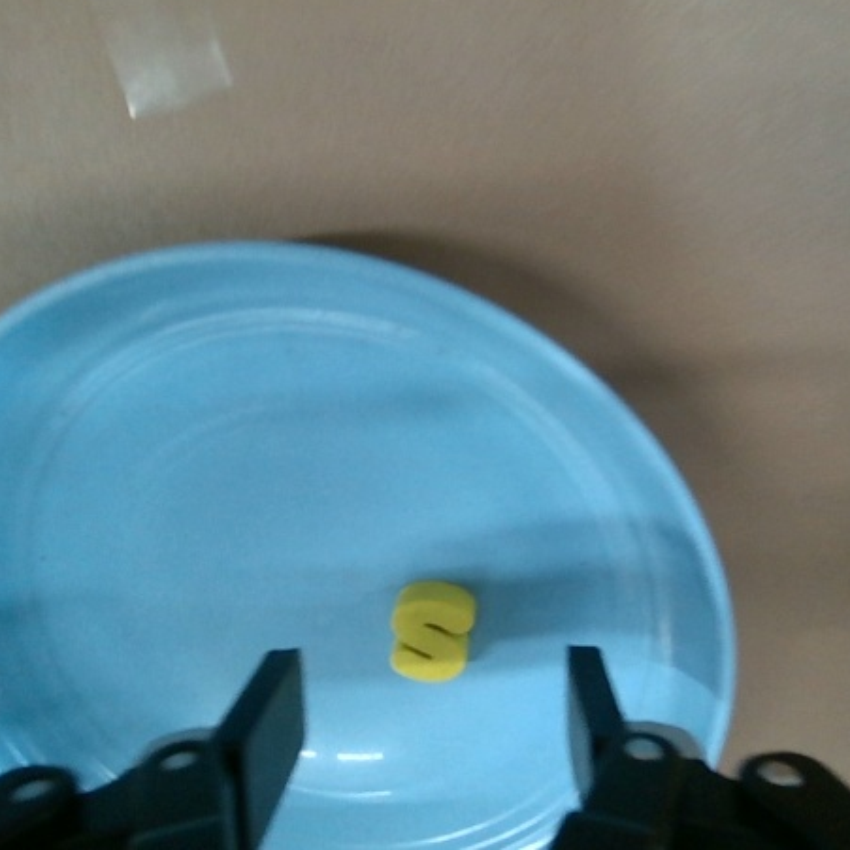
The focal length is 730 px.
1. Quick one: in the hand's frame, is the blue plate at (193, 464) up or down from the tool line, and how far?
48 millimetres up.
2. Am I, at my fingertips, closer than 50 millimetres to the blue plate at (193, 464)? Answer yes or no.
No.
